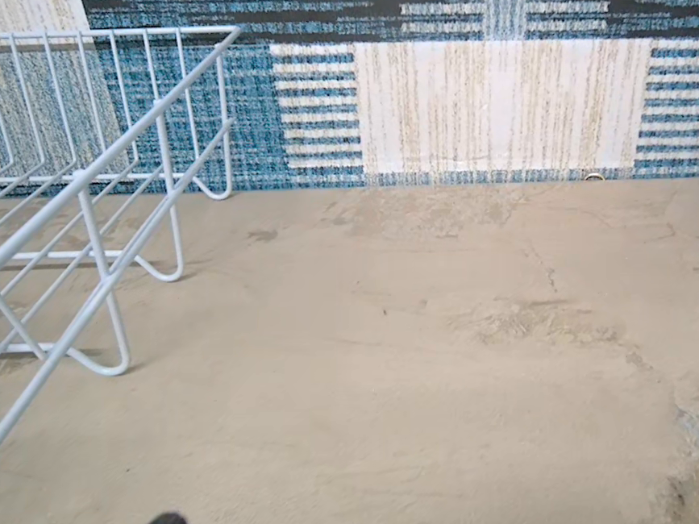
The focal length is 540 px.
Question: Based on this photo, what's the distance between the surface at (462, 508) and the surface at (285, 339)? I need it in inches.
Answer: 6 in.

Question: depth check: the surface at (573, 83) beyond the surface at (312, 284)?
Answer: Yes.

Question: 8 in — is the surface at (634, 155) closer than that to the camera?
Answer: No.

